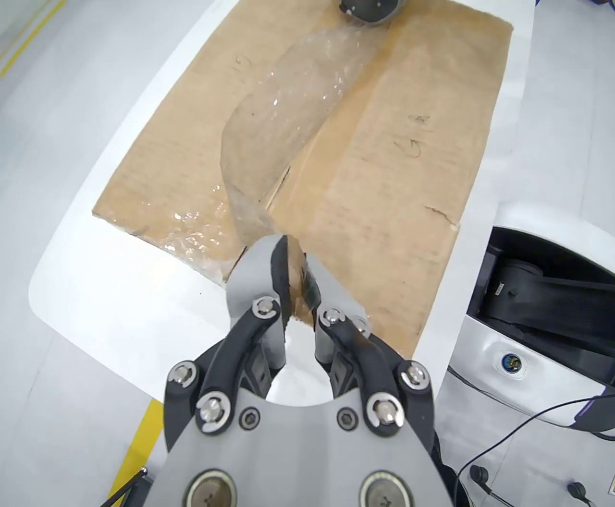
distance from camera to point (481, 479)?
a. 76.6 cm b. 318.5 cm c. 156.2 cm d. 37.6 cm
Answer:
a
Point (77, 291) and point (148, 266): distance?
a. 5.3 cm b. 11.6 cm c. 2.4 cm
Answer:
b
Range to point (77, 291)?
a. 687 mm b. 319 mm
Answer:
b
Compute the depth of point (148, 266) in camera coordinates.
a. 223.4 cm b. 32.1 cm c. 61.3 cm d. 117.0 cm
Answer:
b
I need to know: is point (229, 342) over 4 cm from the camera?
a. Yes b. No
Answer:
a
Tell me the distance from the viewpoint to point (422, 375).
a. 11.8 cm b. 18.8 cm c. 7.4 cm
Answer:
c
